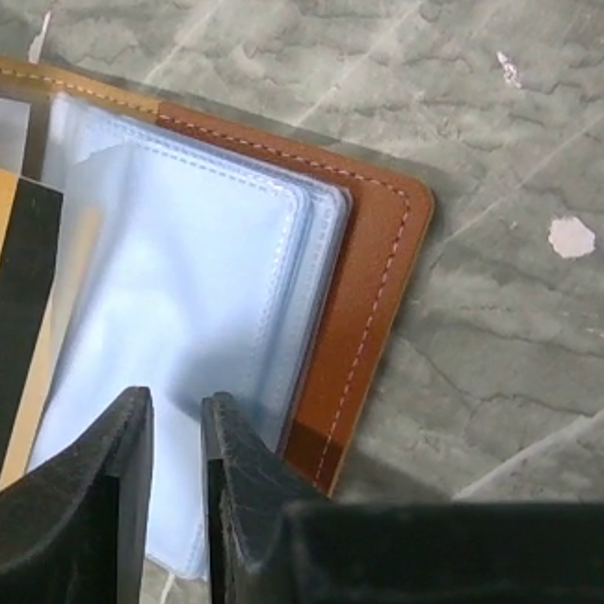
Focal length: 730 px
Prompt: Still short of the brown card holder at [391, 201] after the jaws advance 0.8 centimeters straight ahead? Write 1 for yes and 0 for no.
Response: 1

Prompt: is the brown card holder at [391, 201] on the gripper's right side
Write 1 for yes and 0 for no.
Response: 1

